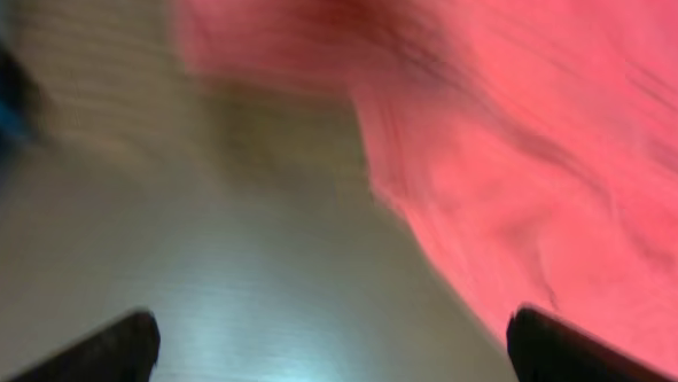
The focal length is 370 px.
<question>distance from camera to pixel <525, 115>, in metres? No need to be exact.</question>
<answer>Looks like 0.26 metres.</answer>
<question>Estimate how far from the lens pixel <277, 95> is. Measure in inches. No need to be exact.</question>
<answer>9 inches or so.</answer>
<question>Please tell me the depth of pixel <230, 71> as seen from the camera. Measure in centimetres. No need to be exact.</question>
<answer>The camera is 22 centimetres from pixel <230, 71>.</answer>
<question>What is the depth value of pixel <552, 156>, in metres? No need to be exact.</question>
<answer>The depth is 0.27 metres.</answer>
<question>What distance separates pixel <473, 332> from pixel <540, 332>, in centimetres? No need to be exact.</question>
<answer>roughly 20 centimetres</answer>
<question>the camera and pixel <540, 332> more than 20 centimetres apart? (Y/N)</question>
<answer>N</answer>
